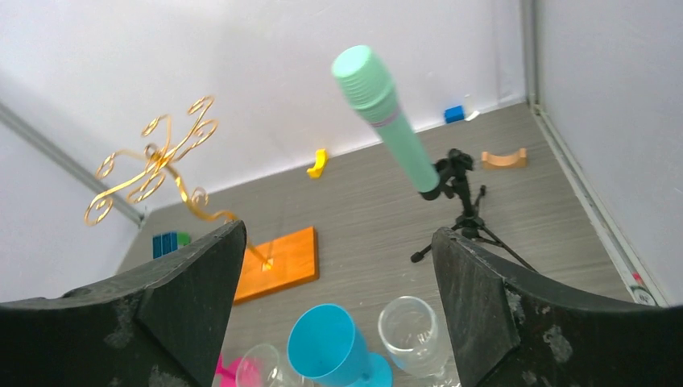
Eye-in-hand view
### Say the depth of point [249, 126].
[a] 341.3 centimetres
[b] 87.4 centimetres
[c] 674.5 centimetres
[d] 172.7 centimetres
b

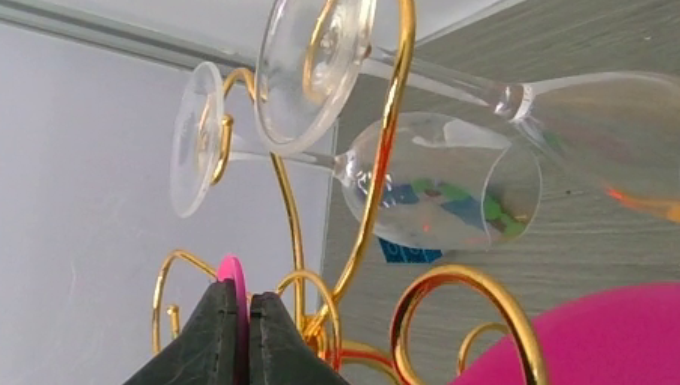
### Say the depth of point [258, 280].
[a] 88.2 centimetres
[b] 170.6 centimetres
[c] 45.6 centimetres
a

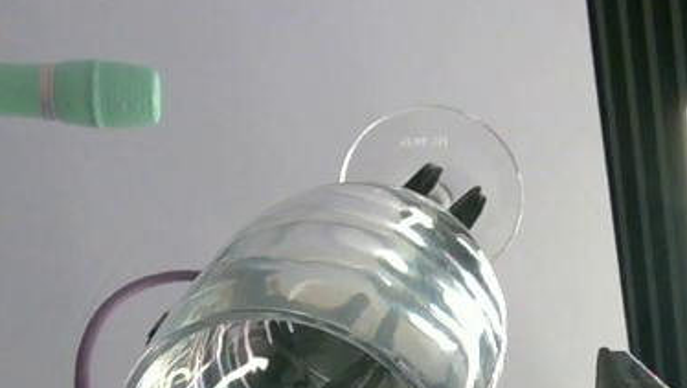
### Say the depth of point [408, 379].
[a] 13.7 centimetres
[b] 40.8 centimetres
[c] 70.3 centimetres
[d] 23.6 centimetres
a

